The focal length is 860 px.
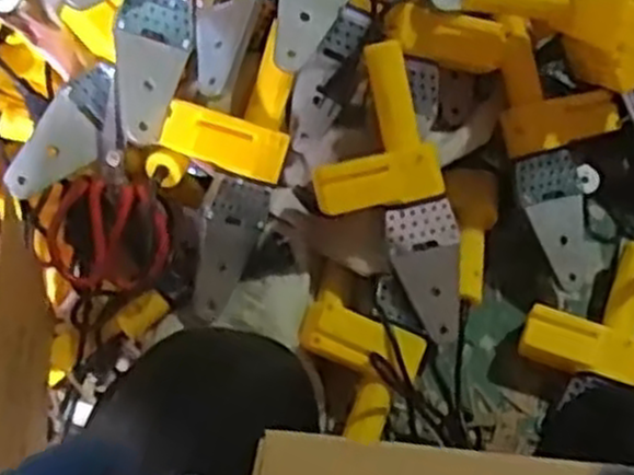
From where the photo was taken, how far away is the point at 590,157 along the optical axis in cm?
93.0

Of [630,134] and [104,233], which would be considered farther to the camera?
[630,134]

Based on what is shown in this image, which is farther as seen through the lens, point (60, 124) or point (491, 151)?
point (491, 151)

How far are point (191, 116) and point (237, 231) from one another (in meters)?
0.128

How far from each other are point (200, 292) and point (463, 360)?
0.869 ft

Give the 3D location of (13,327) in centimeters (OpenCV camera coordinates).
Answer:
(-22.4, 6.7, 64.5)

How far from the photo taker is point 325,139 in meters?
0.840

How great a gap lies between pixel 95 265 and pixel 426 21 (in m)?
0.379

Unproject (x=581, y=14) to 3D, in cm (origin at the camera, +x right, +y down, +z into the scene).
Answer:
(23.1, -19.4, 74.6)

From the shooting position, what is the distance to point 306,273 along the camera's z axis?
32.39 inches

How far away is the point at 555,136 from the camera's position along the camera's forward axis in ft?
2.698

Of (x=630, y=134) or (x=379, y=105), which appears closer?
(x=379, y=105)

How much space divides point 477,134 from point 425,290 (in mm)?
169

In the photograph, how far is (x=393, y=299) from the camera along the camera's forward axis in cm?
81.6

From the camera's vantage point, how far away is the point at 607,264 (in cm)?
88.2

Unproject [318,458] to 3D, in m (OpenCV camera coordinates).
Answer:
(0.000, 0.067, 0.263)

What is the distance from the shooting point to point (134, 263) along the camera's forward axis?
0.807 metres

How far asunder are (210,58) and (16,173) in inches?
7.63

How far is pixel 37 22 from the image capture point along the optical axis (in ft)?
2.566

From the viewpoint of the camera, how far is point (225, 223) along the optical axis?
2.621 feet

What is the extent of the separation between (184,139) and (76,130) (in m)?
0.113
